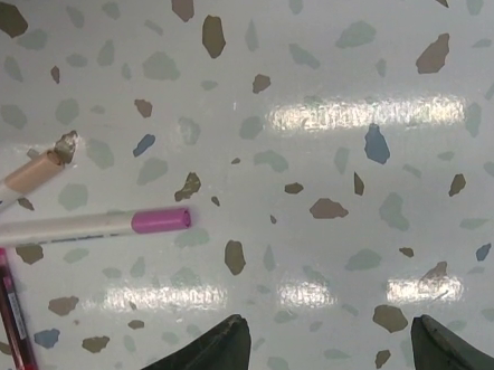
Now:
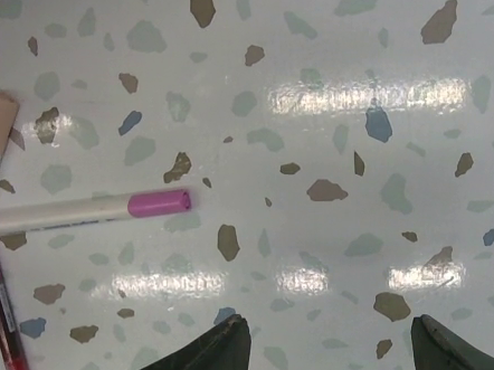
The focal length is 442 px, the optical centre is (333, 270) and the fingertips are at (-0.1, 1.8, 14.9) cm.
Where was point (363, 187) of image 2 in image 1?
[363, 205]
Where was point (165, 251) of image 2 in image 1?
[175, 265]
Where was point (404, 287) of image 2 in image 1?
[401, 300]
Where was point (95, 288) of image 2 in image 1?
[107, 301]
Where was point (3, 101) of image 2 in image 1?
[26, 125]
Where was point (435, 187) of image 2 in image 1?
[430, 205]
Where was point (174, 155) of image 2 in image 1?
[185, 176]
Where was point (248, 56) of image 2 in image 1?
[255, 84]
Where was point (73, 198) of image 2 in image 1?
[83, 214]
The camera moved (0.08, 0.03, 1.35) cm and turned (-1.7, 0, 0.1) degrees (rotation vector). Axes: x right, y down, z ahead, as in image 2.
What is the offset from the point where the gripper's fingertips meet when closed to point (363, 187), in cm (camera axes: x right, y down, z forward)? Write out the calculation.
In image 1: (363, 205)
Lens distortion: small
With the camera's turn undone = (363, 205) rotated by (1.7, 0, -0.1) degrees = (363, 191)
Disparity in y = 191 - 187 = 4 px, too small to triangulate
Estimated depth ~ 23.3 cm
Right of the camera = (x - centre x) * depth / focal length = (363 - 333) * 23.3 / 442 = 1.6 cm
Down from the camera = (y - centre y) * depth / focal length = (187 - 270) * 23.3 / 442 = -4.4 cm
From the fingertips = (right, down, depth) - fingertips = (1.6, -4.4, 23.3) - (-0.1, 1.8, 14.9) = (1.7, -6.2, 8.4) cm
Between the fingers? no
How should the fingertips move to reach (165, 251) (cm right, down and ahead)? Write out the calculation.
In image 1: (175, 265)
Lens distortion: small
With the camera's turn undone = (175, 265) rotated by (1.7, 0, -0.1) degrees = (175, 252)
Disparity in x = 175 - 165 = 10 px
Pixels from centre = 175 - 333 = -158 px
Depth = (focal length * move right - pixels from centre * move ahead) / disparity = (442 * 0.08 - (-158) * 1.35) / 10 = (35.36 - (-213.3)) / 10 = 248.66 / 10 = 24.9 cm
Right of the camera = (x - centre x) * depth / focal length = (165 - 333) * 24.9 / 442 = -9.5 cm
Down from the camera = (y - centre y) * depth / focal length = (251 - 270) * 24.9 / 442 = -1.1 cm
From the fingertips = (right, down, depth) - fingertips = (-9.5, -1.1, 24.9) - (-0.1, 1.8, 14.9) = (-9.4, -2.9, 10.0) cm
Between the fingers? no
